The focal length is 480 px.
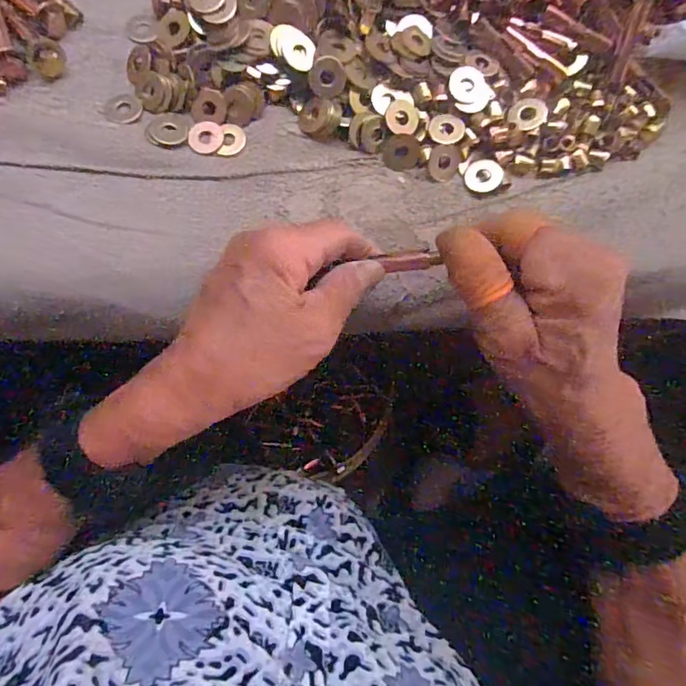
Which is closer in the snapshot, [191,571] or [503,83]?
[191,571]

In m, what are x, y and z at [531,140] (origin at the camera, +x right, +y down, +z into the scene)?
(0.112, -0.123, 0.292)

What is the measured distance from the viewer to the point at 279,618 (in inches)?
9.10

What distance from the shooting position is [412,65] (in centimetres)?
27.7

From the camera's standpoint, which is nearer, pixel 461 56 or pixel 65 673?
pixel 65 673

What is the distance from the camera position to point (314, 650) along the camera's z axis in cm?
22.8

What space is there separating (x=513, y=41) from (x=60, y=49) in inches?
10.61

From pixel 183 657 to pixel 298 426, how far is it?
0.528 feet

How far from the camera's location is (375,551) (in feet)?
1.05

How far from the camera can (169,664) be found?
193 millimetres

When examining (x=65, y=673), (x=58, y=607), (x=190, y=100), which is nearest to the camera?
(x=65, y=673)

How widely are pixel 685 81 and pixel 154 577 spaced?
1.349 feet

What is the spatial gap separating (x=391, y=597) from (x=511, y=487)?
102 mm

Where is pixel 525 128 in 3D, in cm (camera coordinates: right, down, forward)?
(10.6, -12.8, 28.7)

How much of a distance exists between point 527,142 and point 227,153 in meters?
0.18

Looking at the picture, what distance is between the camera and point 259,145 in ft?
0.90

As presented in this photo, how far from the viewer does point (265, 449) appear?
0.33m

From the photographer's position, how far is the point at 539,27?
0.29 m

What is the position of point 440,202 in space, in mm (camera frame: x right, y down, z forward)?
(56, -84, 285)

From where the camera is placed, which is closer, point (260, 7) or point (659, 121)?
point (260, 7)

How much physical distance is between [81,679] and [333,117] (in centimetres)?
28.2

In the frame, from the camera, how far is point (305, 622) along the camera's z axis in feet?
0.77

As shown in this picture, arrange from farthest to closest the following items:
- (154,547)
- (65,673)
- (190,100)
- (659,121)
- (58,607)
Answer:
(659,121) → (190,100) → (154,547) → (58,607) → (65,673)
